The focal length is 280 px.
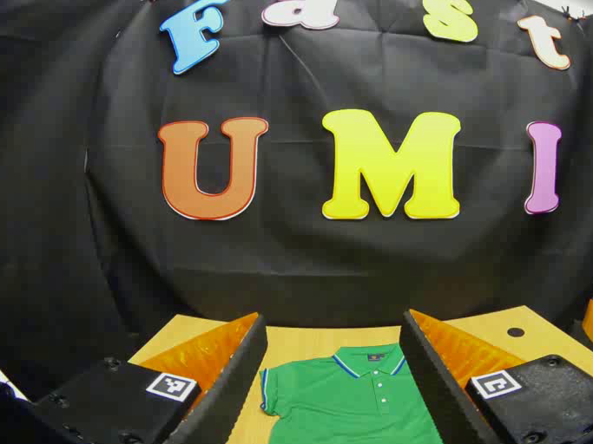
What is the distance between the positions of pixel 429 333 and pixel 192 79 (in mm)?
853

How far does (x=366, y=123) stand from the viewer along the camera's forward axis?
1.997 ft

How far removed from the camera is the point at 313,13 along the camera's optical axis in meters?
0.578

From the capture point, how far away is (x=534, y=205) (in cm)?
51.7

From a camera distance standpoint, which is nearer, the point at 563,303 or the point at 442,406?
the point at 442,406

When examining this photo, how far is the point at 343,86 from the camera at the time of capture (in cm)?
60.8

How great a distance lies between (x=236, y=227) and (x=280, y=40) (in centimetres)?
59.4

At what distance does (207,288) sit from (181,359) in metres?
0.655

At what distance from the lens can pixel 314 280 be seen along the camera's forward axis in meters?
0.676

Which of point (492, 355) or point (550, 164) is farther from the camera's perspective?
point (550, 164)

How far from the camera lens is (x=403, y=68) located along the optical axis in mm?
571

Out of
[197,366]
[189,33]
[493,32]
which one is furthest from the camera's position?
[189,33]

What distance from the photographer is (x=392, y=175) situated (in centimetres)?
61.3

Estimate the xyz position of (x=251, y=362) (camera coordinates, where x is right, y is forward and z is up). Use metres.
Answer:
(-0.025, 0.121, -0.079)

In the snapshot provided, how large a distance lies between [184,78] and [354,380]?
3.181 feet

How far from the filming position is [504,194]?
55.4 centimetres

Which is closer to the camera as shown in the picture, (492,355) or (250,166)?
(492,355)

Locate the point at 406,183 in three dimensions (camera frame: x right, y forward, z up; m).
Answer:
(0.259, 0.612, 0.103)

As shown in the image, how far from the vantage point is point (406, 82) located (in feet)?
1.883

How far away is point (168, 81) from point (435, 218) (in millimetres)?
877

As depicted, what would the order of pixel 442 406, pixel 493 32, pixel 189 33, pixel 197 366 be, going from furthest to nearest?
pixel 189 33 > pixel 493 32 > pixel 197 366 > pixel 442 406

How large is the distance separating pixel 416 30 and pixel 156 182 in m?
0.877

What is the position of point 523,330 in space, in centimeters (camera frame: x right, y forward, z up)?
(55.4, 47.4, -33.3)
